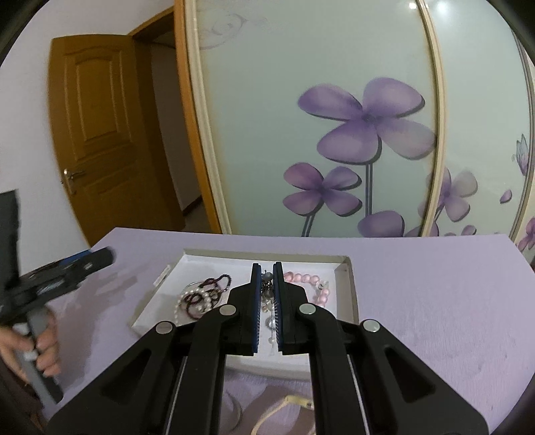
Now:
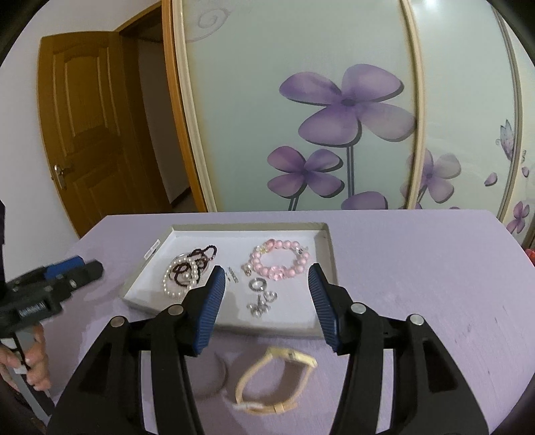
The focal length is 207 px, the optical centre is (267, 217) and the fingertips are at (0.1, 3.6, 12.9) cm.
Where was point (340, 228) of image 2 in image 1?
[361, 259]
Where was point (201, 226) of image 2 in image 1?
[215, 252]
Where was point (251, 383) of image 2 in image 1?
[265, 425]
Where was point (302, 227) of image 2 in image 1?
[322, 259]
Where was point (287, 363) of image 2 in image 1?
[302, 408]
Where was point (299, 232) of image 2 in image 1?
[319, 264]
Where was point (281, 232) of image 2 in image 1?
[300, 264]
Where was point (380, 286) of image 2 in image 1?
[399, 323]
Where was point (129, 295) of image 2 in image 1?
[138, 324]
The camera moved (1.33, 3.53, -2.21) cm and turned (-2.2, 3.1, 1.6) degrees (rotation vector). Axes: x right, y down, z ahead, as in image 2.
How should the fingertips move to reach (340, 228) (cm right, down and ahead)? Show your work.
In image 1: (361, 259)
Lens distortion: too large to triangulate
Estimated depth ~ 35.4 cm
Right of the camera ~ 13.2 cm
Down from the camera ~ 1.9 cm
Offset = (right, down, depth) - fingertips = (13.2, 1.9, 35.4) - (0.1, 3.6, 12.9) = (13.1, -1.7, 22.5) cm
Is that point where the fingertips would close? no
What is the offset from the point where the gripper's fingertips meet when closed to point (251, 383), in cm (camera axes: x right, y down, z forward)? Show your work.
In image 1: (265, 425)
Lens distortion: too large to triangulate
Estimated depth ~ 15.4 cm
Right of the camera ~ -1.5 cm
Down from the camera ~ 16.3 cm
Offset = (right, down, depth) - fingertips = (-1.5, 16.3, 15.4) - (0.1, 3.6, 12.9) = (-1.6, 12.7, 2.5) cm
Is that point where the fingertips would close? no
